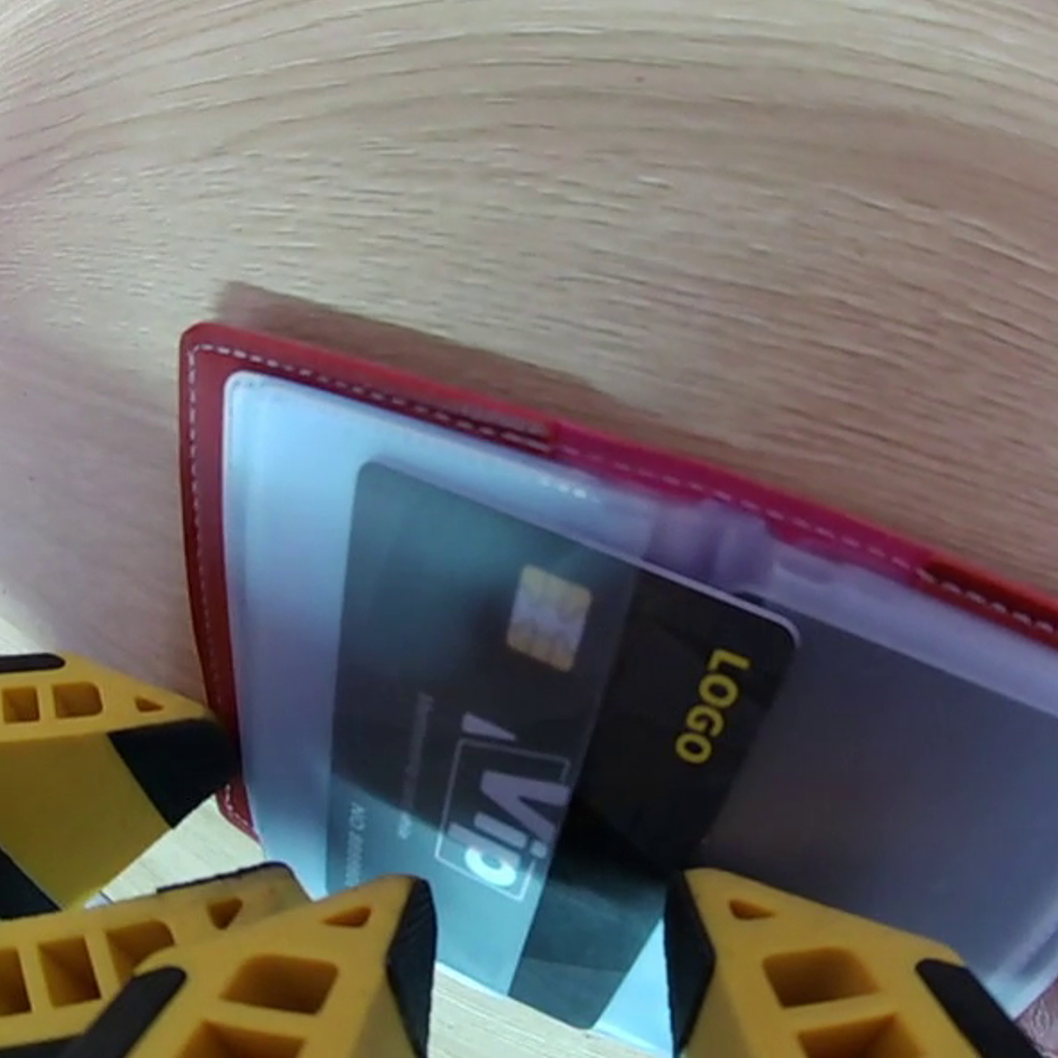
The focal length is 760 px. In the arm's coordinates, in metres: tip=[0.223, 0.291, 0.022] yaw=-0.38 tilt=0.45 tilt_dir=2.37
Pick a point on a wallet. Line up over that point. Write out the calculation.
Wallet: pixel (531, 662)
Spot straight below the gripper: (578, 877)
Gap right in the image ≈ -0.005 m
Gap up in the image ≈ 0.032 m
Image right, in the arm's axes = (cos(yaw), sin(yaw)) = (cos(-0.38), sin(-0.38)) = (0.929, -0.371)
Image up, in the arm's axes = (-sin(yaw), cos(yaw)) = (0.371, 0.929)
Move = gap right × image right + gap up × image up = -0.005 × (0.929, -0.371) + 0.032 × (0.371, 0.929) = (0.007, 0.032) m
Goal = tip + move = (0.223, 0.291) + (0.007, 0.032) = (0.230, 0.323) m
Distance to move = √(0.007² + 0.032²) = 0.033 m
Lined up to begin with (within 0.02 m)? 0.033 ≥ 0.02, so no
